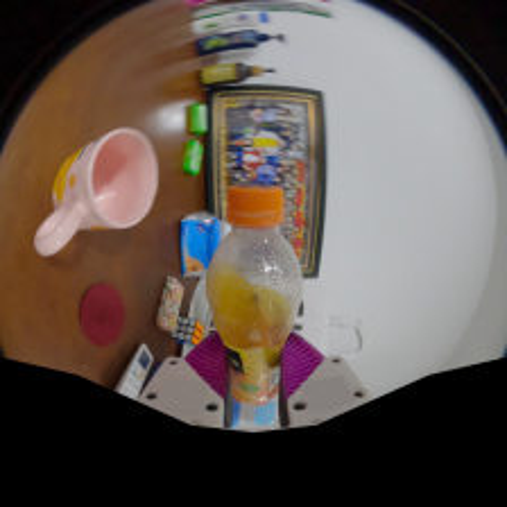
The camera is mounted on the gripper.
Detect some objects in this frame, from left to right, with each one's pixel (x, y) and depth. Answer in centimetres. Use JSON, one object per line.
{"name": "dark red round coaster", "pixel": [100, 308], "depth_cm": 23.5}
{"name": "white calculator", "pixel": [141, 363], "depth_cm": 30.2}
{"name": "patterned small box", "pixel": [173, 295], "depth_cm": 44.5}
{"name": "rubik's cube", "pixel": [188, 329], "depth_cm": 47.0}
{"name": "green box", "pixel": [193, 150], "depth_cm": 48.2}
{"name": "green box", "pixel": [198, 112], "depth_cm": 46.1}
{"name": "blue snack package", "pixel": [200, 231], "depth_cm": 53.6}
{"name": "framed group photo", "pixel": [259, 134], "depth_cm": 59.3}

